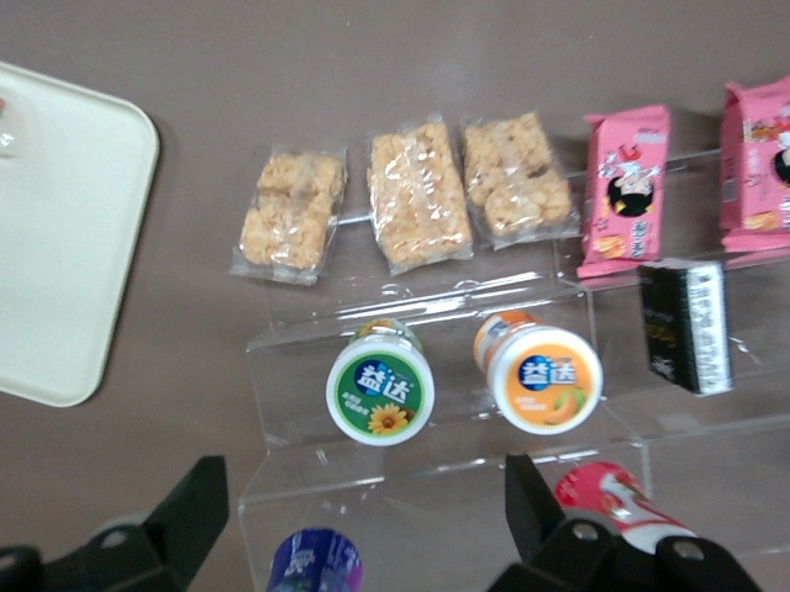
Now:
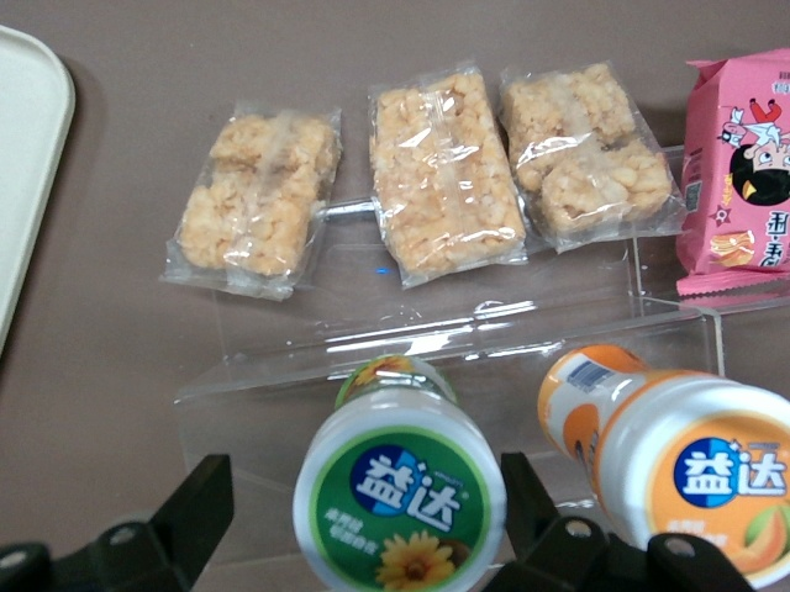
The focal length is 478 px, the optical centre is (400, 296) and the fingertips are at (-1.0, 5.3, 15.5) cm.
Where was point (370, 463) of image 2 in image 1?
[364, 369]
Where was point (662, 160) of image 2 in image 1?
[564, 186]
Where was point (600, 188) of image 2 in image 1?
[521, 206]
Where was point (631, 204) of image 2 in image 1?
[542, 217]
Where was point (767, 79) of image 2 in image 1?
[631, 132]
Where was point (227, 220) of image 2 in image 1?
[272, 232]
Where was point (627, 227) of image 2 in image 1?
[541, 232]
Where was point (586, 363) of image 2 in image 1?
[499, 322]
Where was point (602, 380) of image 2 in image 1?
[502, 331]
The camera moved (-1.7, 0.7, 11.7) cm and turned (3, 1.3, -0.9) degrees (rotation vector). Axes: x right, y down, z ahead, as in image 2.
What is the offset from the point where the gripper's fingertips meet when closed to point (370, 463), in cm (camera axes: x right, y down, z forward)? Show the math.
Same point in image 1: (364, 369)
Lens distortion: small
Without the rotation = (364, 369) rotated by (-3, -1.3, 0.9) degrees = (351, 394)
Disparity in y = 394 - 463 = -69 px
Pixels from centre = 394 - 296 = 98 px
Depth = (focal length · move down - pixels from centre · move ahead) / disparity = (478 · 0.7 - 98 · 11.7) / (-69) = (334.6 - 1146.6) / (-69) = -812 / (-69) = 11.8 cm
Right of the camera = (x - centre x) · depth / focal length = (370 - 400) · 11.8 / 478 = -0.7 cm
Down from the camera = (y - centre y) · depth / focal length = (463 - 296) · 11.8 / 478 = 4.1 cm
From the fingertips = (right, down, depth) - fingertips = (-0.7, 4.1, 11.8) - (-1.0, 5.3, 15.5) = (0.3, -1.2, -3.7) cm
Between the fingers? maybe
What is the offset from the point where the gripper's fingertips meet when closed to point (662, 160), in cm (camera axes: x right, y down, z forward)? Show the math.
Same point in image 1: (564, 186)
Lens distortion: small
Without the rotation = (564, 186) rotated by (-3, -1.3, 0.9) degrees = (552, 215)
Disparity in x = 552 - 662 = -110 px
Pixels from centre = 552 - 400 = 152 px
Depth = (focal length · move right - pixels from centre · move ahead) / disparity = (478 · (-1.7) - 152 · 11.7) / (-110) = (-812.6 - 1778.4) / (-110) = -2591 / (-110) = 23.6 cm
Right of the camera ≈ 13.1 cm
Down from the camera ≈ -6.8 cm
From the fingertips = (right, down, depth) - fingertips = (13.1, -6.8, 23.6) - (-1.0, 5.3, 15.5) = (14.1, -12.1, 8.1) cm
Between the fingers? no
